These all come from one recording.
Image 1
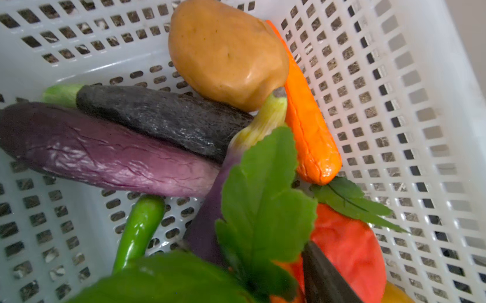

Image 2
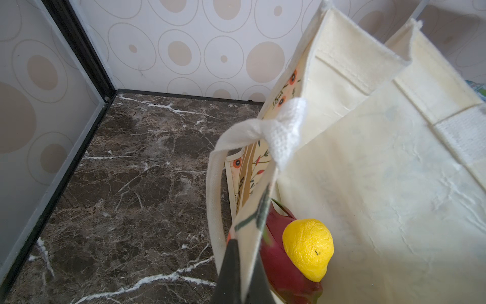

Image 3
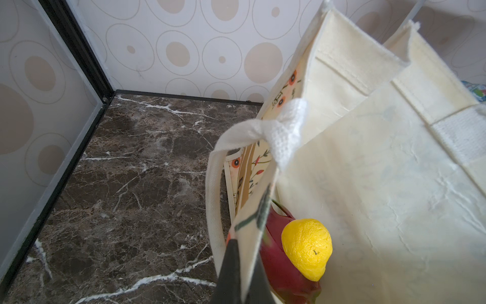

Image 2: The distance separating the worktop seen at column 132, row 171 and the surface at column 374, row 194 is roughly 41 cm.
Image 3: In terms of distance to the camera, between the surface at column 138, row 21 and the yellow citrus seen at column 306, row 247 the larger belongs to the surface at column 138, row 21.
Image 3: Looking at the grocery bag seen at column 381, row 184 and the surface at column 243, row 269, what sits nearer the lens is the surface at column 243, row 269.
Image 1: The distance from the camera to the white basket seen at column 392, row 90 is 12 cm.
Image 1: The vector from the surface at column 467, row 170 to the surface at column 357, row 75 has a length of 8 cm.
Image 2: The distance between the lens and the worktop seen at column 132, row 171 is 35 cm.
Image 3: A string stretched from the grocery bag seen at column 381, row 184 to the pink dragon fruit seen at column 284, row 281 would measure 16 cm.
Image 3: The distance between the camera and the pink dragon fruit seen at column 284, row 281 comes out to 22 cm.
